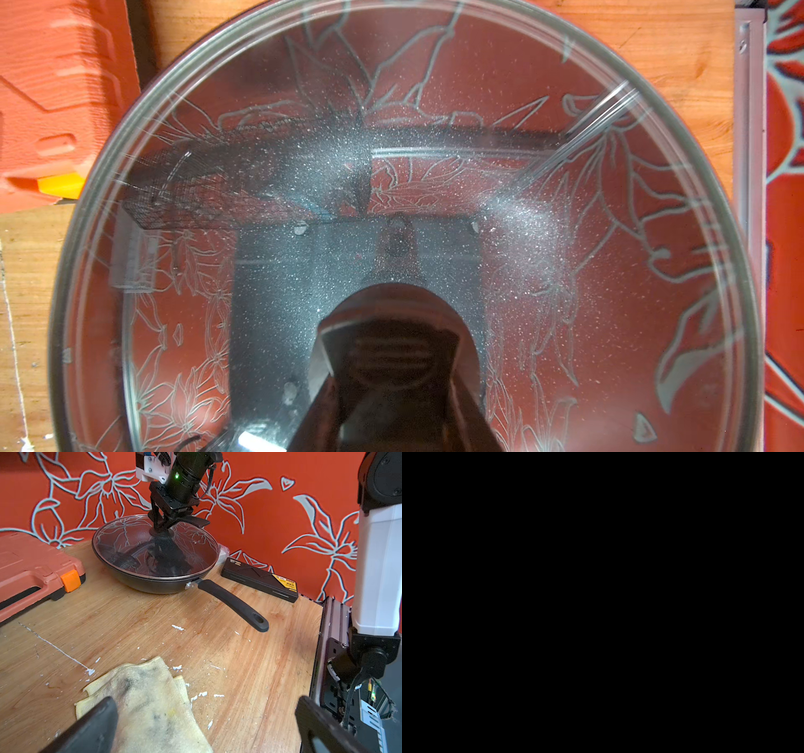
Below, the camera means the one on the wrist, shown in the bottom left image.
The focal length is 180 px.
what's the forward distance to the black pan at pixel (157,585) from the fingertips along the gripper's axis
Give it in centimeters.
The fingertips would come level with the black pan at pixel (157,585) after a forward move of 30.5 cm.

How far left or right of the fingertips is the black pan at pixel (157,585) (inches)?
The side-to-side move that centers the gripper on the black pan at pixel (157,585) is 4.2 in left.

